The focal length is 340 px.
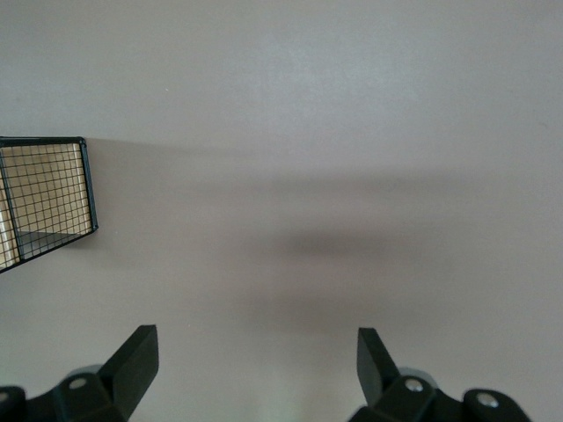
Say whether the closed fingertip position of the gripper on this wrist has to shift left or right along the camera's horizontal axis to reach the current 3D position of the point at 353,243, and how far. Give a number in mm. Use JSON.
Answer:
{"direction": "right", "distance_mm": 117}

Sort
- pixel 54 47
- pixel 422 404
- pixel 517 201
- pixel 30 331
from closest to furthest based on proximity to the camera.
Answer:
pixel 422 404 → pixel 517 201 → pixel 54 47 → pixel 30 331

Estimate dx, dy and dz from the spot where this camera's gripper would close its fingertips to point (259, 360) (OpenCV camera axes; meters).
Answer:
(-0.033, 0.202, 0.436)

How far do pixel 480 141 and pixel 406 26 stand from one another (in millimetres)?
184

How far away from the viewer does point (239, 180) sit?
20.66 inches

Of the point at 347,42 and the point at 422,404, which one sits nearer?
the point at 422,404

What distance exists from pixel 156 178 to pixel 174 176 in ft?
0.106

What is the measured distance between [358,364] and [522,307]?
49.8cm

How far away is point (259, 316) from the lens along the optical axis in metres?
0.578

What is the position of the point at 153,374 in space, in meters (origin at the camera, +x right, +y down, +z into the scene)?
(-0.056, 0.070, 0.146)

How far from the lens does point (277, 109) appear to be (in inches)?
19.32

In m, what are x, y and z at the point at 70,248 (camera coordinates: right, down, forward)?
(-0.378, 0.064, 0.600)

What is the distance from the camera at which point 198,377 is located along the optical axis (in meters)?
0.628

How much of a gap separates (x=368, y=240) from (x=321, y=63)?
26.4 centimetres

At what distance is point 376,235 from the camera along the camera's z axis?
0.515m

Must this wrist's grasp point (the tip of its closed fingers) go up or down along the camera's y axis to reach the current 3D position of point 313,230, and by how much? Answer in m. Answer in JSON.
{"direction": "up", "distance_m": 0.031}

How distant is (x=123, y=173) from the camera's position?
1.804 feet

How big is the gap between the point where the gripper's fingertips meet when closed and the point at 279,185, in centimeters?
36.8

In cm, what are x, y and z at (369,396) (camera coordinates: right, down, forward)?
(3.2, 6.9, 12.7)

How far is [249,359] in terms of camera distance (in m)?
0.602

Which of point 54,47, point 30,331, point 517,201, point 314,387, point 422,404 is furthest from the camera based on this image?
point 30,331

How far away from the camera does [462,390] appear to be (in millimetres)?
558

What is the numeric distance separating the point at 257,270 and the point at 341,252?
14.0 centimetres

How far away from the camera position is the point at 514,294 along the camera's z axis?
0.507m

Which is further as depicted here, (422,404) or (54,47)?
(54,47)

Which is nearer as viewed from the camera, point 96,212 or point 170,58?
point 170,58

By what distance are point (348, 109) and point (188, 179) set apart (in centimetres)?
26.5
